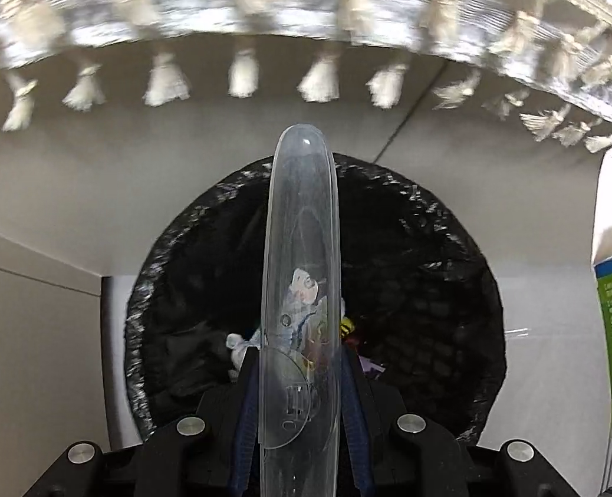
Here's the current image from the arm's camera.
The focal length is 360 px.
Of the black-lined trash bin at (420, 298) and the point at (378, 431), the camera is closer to the point at (378, 431).
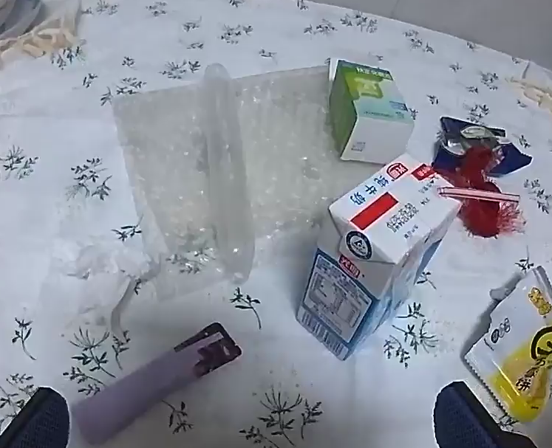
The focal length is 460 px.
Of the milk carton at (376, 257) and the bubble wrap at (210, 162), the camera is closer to the milk carton.
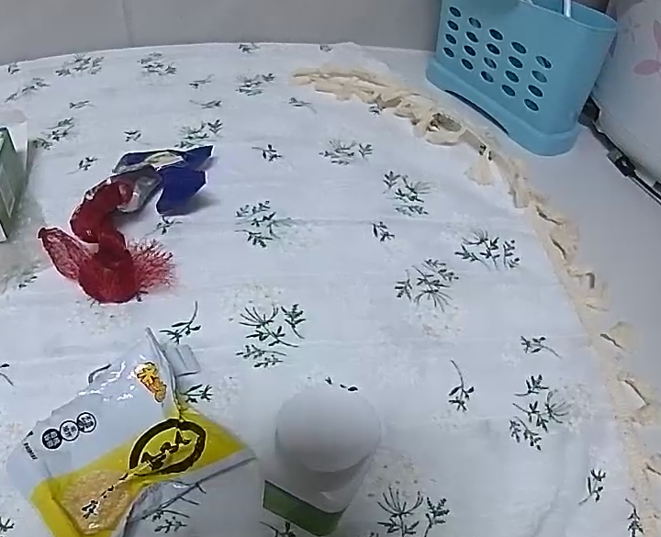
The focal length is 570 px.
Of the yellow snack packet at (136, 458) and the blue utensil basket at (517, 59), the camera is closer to the yellow snack packet.
